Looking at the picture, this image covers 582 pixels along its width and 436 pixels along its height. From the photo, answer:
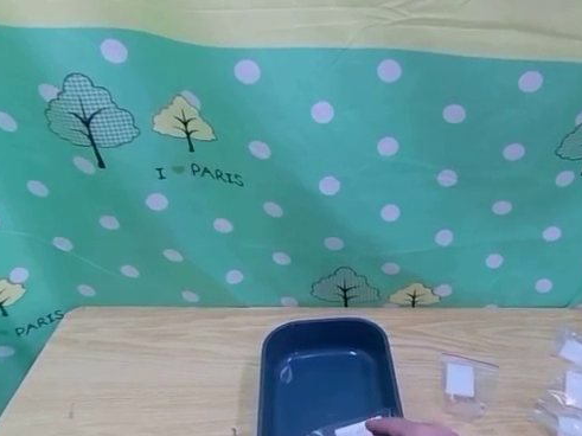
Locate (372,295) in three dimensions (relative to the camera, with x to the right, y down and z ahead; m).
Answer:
(0.125, 0.131, 0.822)

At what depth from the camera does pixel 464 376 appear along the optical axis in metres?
0.701

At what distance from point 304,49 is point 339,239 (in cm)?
27.5

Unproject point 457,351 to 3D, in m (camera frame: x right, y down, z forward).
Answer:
(0.233, 0.207, 0.739)

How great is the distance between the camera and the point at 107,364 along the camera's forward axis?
78.9 centimetres

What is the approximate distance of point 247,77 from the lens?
2.013 ft

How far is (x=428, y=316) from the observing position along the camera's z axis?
0.811m

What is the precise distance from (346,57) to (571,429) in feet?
1.783

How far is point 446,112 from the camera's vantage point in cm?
63.9

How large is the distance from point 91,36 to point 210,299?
435 millimetres

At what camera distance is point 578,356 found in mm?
711

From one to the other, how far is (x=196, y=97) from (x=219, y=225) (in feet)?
0.664

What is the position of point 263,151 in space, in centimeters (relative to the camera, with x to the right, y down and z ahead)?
(-3.0, -8.6, 66.9)

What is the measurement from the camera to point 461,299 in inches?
31.84

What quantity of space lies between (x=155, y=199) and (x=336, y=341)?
314 mm

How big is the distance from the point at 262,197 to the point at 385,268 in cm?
20.9

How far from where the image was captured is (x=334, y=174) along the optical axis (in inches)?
26.75

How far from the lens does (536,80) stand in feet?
1.961
